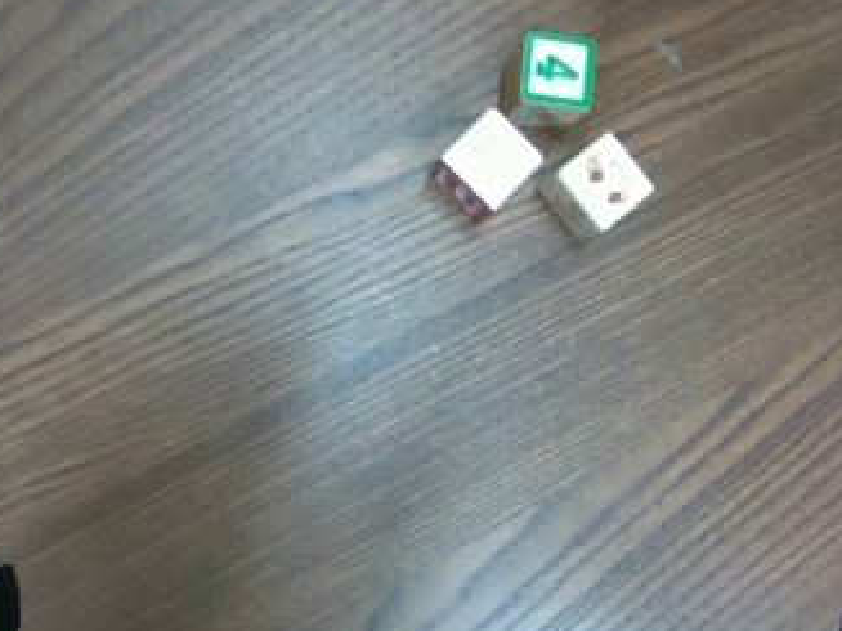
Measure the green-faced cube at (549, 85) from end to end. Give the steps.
Real size ≈ 3.6 cm
Opposite edges: (549, 34), (549, 124)
Apparent size = 124 − 34 = 90 px
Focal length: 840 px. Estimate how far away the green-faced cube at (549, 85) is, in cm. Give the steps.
Distance from the camera = focal length × real size ÷ apparent size = 840 × 3.6 ÷ 90 = 33.6 cm
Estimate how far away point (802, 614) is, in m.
0.370
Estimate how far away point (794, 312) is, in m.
0.377
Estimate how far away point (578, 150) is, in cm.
36.8
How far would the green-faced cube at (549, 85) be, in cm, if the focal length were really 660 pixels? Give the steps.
Distance from the camera = focal length × real size ÷ apparent size = 660 × 3.6 ÷ 90 = 26.4 cm
